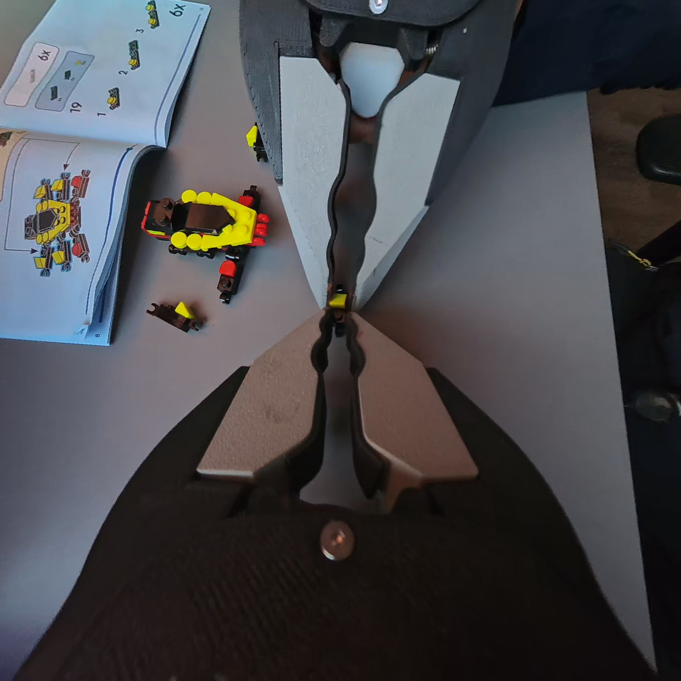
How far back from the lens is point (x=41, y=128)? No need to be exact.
Point (x=41, y=128) sits about 7 in away.
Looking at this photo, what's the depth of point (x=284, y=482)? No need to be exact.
Maybe 3 in.
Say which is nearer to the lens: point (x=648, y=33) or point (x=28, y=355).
Point (x=28, y=355) is nearer the lens.
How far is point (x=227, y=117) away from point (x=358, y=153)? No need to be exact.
Straight line: 4 in.
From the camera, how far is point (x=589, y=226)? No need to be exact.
7 in from the camera.
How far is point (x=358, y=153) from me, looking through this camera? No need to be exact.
About 7 in from the camera.
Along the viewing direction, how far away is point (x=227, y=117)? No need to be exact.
7 in.
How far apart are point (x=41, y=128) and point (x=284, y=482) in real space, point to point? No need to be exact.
About 10 in, straight-line.
